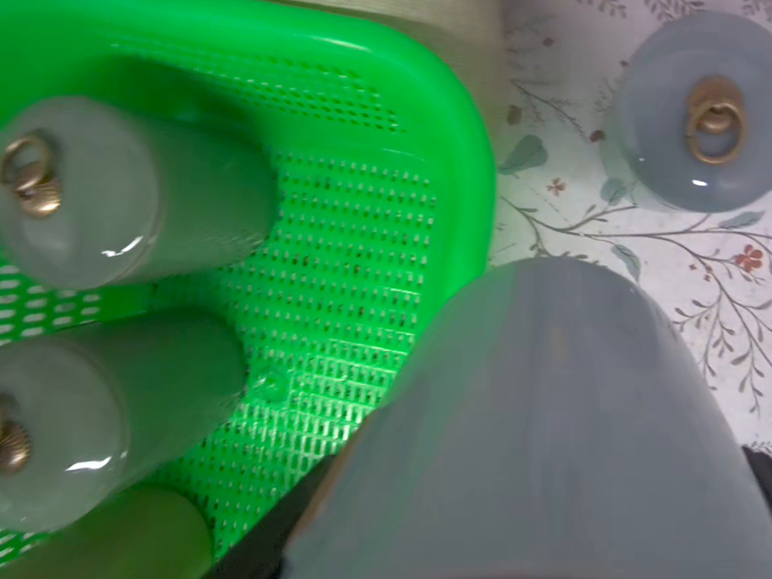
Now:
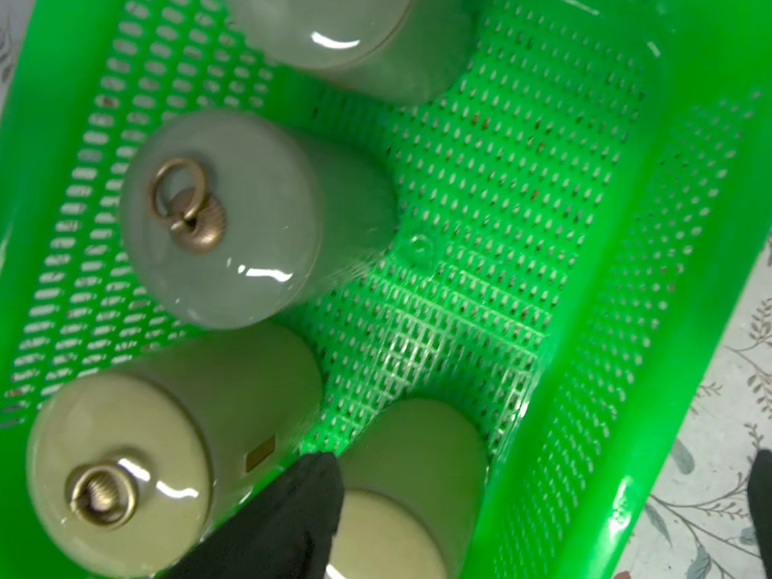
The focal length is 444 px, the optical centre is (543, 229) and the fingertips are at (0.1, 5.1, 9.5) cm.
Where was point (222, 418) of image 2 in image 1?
out of view
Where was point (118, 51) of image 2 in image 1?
out of view
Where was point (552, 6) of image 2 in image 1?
[337, 150]
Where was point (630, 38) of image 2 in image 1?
[409, 158]
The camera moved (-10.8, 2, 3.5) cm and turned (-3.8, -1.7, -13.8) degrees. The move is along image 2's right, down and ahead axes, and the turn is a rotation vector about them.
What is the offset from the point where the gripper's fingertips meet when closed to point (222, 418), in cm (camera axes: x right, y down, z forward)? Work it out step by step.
Same point in image 1: out of view, so can't triangulate
Depth ≈ 19.4 cm
Right of the camera ≈ -14.1 cm
Down from the camera ≈ 7.7 cm
From the fingertips = (right, down, depth) - fingertips = (-14.1, 7.7, 19.4) - (0.1, 5.1, 9.5) = (-14.2, 2.6, 9.9) cm
Between the fingers? no
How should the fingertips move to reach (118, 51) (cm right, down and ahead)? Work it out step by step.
Same point in image 1: out of view, so can't triangulate
Depth ≈ 17.6 cm
Right of the camera ≈ -16.9 cm
Down from the camera ≈ -6.6 cm
From the fingertips = (right, down, depth) - fingertips = (-16.9, -6.6, 17.6) - (0.1, 5.1, 9.5) = (-17.0, -11.7, 8.1) cm
Between the fingers? no
